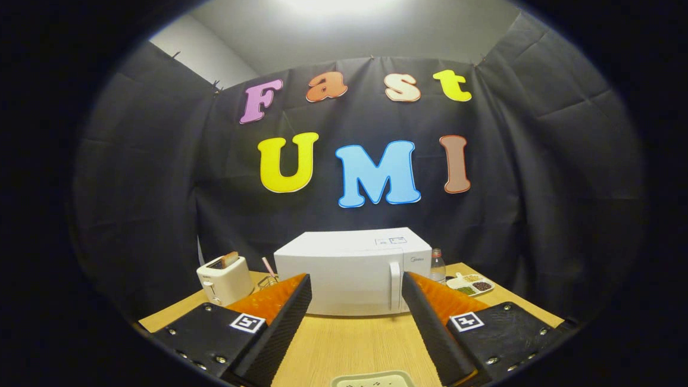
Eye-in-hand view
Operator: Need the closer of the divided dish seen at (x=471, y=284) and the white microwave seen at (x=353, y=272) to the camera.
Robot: white microwave
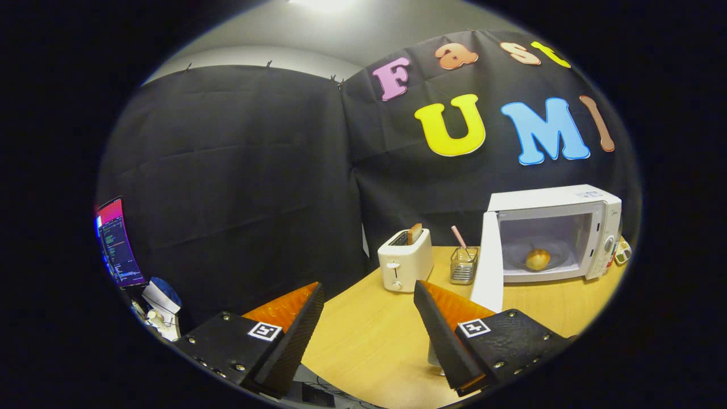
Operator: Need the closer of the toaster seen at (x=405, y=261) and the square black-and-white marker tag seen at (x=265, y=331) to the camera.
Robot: square black-and-white marker tag
